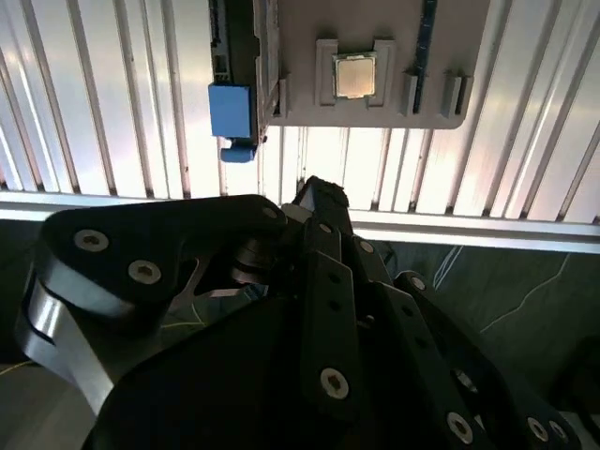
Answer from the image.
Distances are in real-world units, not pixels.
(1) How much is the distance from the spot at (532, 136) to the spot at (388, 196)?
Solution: 0.146 meters.
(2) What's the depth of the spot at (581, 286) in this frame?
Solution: 1.488 meters.
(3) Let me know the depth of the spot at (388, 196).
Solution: 0.387 meters.
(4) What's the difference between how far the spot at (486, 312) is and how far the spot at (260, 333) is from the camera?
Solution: 1.480 meters.
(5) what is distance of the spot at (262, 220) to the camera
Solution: 0.111 meters.
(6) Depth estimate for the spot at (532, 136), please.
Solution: 0.351 meters.
